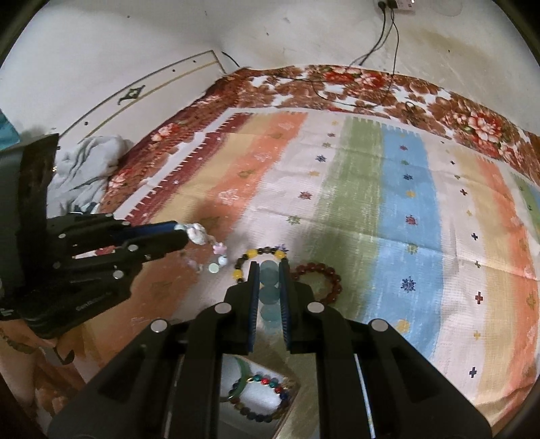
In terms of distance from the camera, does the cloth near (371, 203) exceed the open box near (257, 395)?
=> Yes
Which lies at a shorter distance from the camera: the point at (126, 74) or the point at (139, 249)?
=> The point at (139, 249)
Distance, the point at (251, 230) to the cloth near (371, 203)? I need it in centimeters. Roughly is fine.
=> 21 centimeters
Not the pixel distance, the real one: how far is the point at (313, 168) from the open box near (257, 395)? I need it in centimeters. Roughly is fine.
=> 39 centimeters
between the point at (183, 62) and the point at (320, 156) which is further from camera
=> The point at (183, 62)
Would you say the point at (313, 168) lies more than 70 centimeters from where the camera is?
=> No
